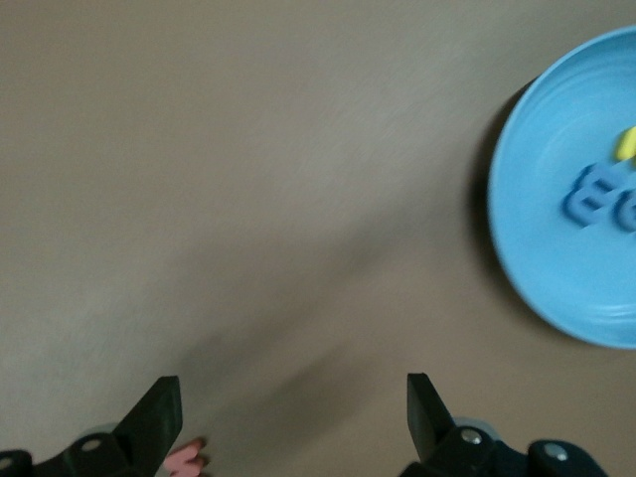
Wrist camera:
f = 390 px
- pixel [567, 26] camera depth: 0.252 metres
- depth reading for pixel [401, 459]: 0.271 metres
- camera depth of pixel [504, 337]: 0.265 metres
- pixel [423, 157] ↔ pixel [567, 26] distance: 0.128 metres
